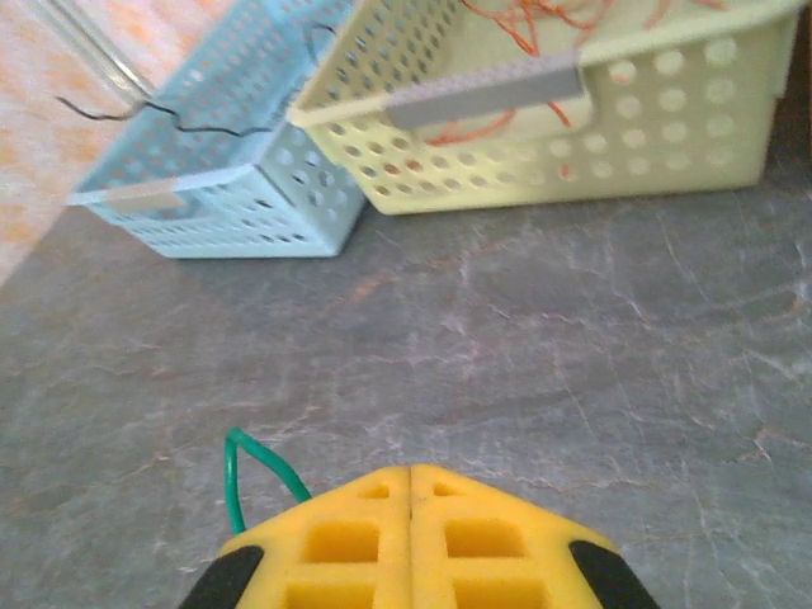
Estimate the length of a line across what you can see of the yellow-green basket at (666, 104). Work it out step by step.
Actual size ≈ 20.3 cm
Edges: (291, 107), (773, 107)
Size in pixels = 773 − 291 = 482 px
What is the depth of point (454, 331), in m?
0.233
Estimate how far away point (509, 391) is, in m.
0.203
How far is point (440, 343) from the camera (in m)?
0.233
